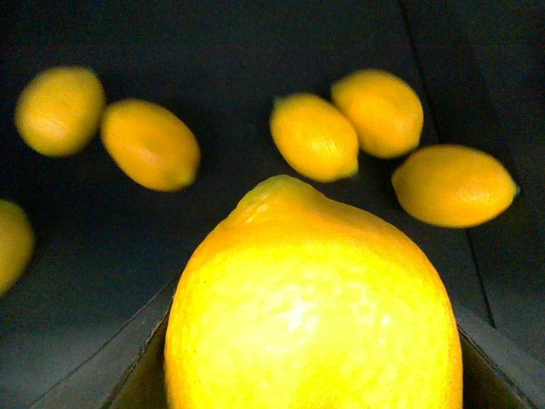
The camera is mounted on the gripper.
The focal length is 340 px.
Seen from the camera, pixel (379, 139) lies at a depth of 28.6 cm.
Pixel (65, 322) lies at a distance from pixel (379, 139) of about 29.7 cm.
From where the picture was taken, pixel (161, 77) is about 34.3 cm away.
When pixel (103, 224) and pixel (434, 372) are compared by distance to the camera, the closer is pixel (434, 372).
